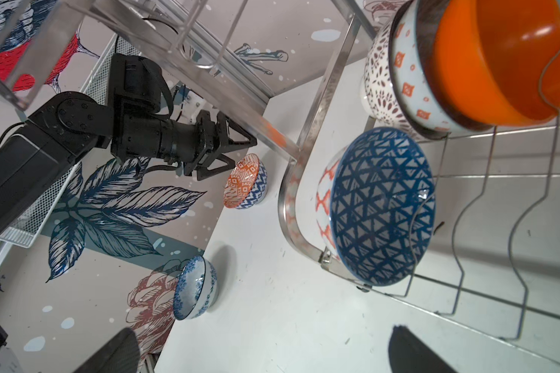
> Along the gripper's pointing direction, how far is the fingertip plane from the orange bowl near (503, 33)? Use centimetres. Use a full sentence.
Measured along the approach axis, the fingertips are short of the orange bowl near (503, 33) by 16.5cm.
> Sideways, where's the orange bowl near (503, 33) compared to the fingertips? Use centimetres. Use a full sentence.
Measured left/right from the fingertips, the orange bowl near (503, 33) sits 18.8cm right.
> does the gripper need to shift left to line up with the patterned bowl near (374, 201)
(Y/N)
N
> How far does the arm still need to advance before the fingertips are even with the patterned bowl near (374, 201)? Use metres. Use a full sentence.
Looking down the gripper's axis, the fingertips are behind the patterned bowl near (374, 201) by 0.157m.
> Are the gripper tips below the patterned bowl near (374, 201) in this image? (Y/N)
Y.
